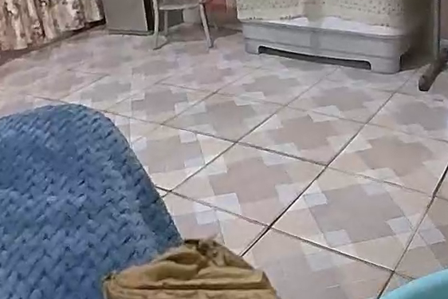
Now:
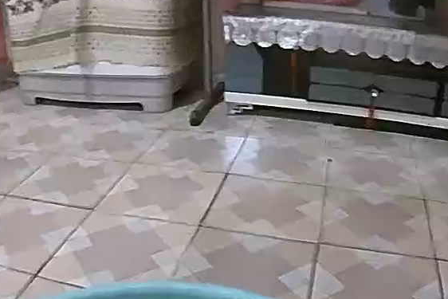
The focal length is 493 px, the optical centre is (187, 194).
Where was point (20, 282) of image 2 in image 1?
[253, 232]
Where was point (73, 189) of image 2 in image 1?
[306, 143]
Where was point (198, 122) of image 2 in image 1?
[426, 88]
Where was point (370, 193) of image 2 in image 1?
out of view
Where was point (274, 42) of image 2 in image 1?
out of view
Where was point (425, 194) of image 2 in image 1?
out of view
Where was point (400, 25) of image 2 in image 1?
out of view
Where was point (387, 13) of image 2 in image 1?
out of view
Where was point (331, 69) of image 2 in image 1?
out of view
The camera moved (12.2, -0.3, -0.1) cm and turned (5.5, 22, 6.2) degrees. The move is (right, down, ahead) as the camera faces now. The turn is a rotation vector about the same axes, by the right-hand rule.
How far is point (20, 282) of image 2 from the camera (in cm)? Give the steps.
In image 1: (253, 232)
Lens distortion: too large to triangulate
Depth: about 107.1 cm
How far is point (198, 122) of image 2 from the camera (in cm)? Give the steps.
In image 1: (426, 88)
Lens distortion: too large to triangulate
Depth: about 188.9 cm
